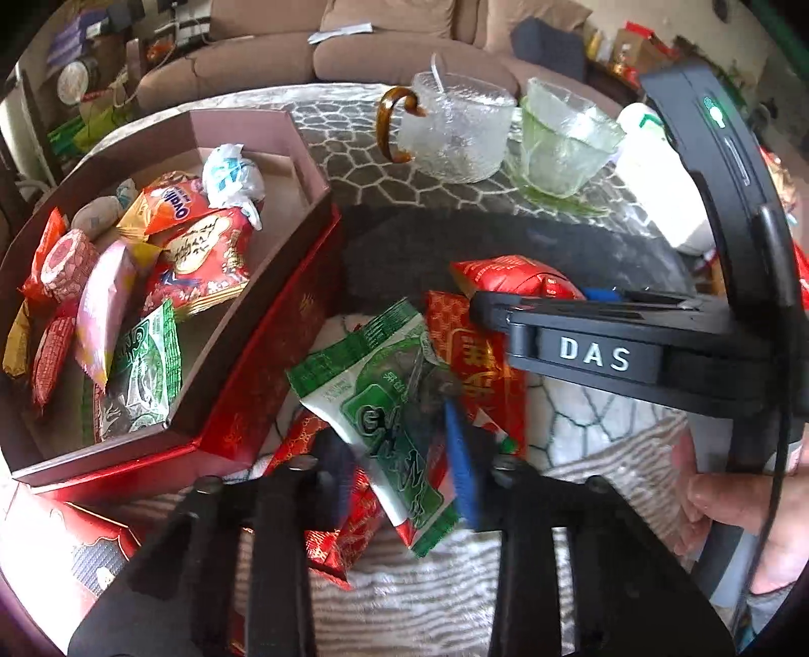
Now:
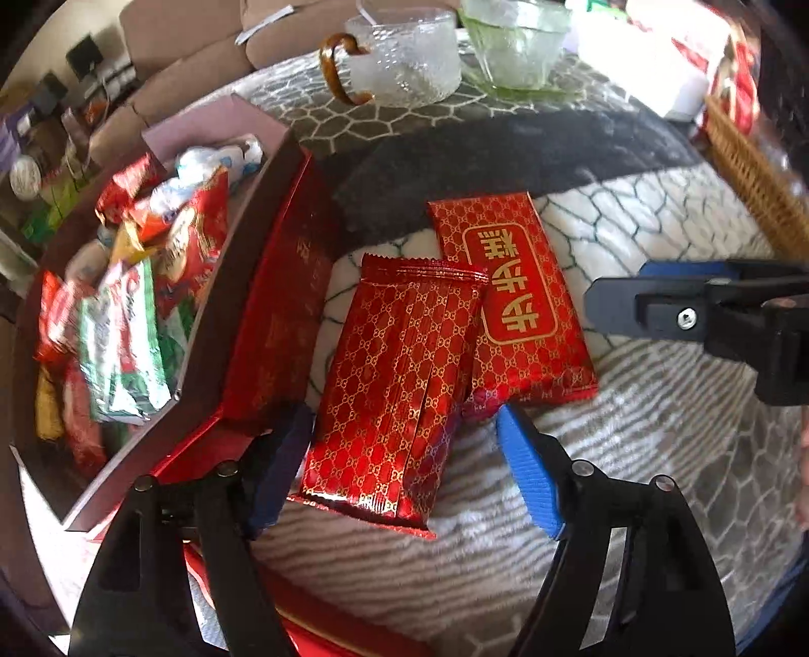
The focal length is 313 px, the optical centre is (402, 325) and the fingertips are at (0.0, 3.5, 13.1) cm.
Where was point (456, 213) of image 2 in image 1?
[451, 310]
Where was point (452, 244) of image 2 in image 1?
[438, 340]
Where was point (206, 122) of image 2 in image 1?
[257, 130]
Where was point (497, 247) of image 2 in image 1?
[476, 355]
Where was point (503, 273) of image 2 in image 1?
[474, 380]
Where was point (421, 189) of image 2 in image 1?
[426, 271]
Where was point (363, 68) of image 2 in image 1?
[414, 127]
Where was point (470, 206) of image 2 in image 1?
[466, 308]
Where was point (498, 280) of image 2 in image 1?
[468, 386]
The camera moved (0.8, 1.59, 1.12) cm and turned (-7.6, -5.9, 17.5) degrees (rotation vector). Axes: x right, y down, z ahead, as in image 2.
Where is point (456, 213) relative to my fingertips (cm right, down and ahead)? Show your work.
Match in image 1: (451, 310)
Lens distortion: too large to triangulate
Depth ≈ 14.2 cm
Right of the camera ≈ 2.6 cm
Down from the camera ≈ -5.4 cm
Offset = (right, down, depth) − fingertips = (2.6, -5.4, 14.2) − (0.0, 3.5, 13.1) = (2.6, -8.9, 1.1) cm
If I closed now, would that point be between the fingertips? no
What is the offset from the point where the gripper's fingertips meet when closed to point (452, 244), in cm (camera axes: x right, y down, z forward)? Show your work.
Match in image 1: (438, 340)
Lens distortion: small
Without the rotation = (438, 340) rotated by (7.6, 5.9, -17.5) degrees = (468, 282)
Shift in y = 282 − 244 = 38 px
Pixels from centre = 282 − 325 = -43 px
Depth = (focal length × move down − pixels from centre × move ahead) / shift = (313 × 1.59 − (-43) × 1.12) / 38 = (497.67 − (-48.16)) / 38 = 545.83 / 38 = 14.4 cm
Right of the camera = (x − centre x) × depth / focal length = (452 − 402) × 14.4 / 313 = 2.3 cm
Down from the camera = (y − centre y) × depth / focal length = (244 − 325) × 14.4 / 313 = -3.7 cm
Offset = (right, down, depth) − fingertips = (2.3, -3.7, 14.4) − (0.0, 3.5, 13.1) = (2.3, -7.2, 1.3) cm
If I closed now, would that point be between the fingertips? no
